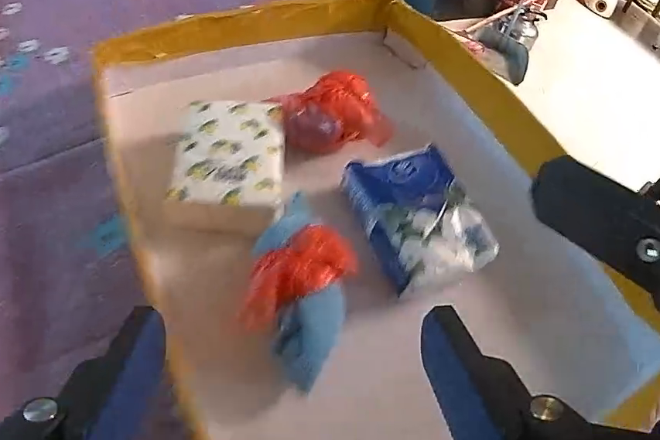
- From what you can see on screen, is the blue pack at (x=419, y=220) up or down from the tray at (x=489, y=100)?
a: down
b: up
- a
- Which direction in the image, down or up, should the blue pack at (x=419, y=220) be moved toward the red bag at (x=334, y=114)?
a: up
b: down
- a
- Where the white pack at (x=227, y=162) currently is, that's where the tray at (x=489, y=100) should go; what's the move in the camera's left/right, up/down and forward/back directions?
a: right: 163mm / down: 46mm / back: 61mm
b: left: 163mm / down: 46mm / back: 61mm
c: left: 163mm / up: 46mm / back: 61mm
d: right: 163mm / up: 46mm / back: 61mm
- b
